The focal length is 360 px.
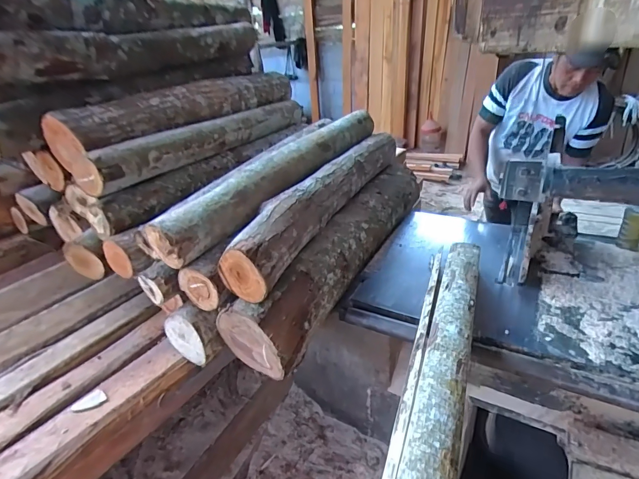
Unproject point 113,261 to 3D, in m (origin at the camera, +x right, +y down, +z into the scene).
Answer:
(-0.620, 0.068, 1.109)

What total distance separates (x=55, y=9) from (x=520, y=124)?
1.690m

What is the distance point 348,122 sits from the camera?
1.519 meters

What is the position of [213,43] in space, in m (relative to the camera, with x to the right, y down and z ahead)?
(-0.442, -0.823, 1.530)

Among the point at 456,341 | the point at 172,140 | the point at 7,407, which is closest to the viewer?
the point at 456,341

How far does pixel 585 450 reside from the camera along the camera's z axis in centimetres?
88.1

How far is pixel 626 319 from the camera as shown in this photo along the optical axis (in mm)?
903

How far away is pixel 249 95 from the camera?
5.243 feet

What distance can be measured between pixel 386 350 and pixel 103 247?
925 millimetres

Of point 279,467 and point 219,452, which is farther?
point 279,467

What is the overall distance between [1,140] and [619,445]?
1828 millimetres

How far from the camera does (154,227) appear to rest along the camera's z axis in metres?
0.881

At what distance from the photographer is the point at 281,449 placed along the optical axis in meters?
1.418

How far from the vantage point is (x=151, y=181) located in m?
1.156

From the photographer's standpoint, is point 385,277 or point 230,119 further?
point 230,119

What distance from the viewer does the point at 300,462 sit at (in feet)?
4.616

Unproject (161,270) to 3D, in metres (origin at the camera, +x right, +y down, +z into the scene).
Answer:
(-0.428, 0.084, 0.996)

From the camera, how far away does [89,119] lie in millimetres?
1045

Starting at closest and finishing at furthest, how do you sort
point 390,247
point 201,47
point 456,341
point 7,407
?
point 456,341, point 7,407, point 390,247, point 201,47

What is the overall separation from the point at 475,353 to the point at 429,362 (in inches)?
7.90

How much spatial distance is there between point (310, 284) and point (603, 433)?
0.859 meters

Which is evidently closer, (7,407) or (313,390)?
(7,407)

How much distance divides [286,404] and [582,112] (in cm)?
167.4
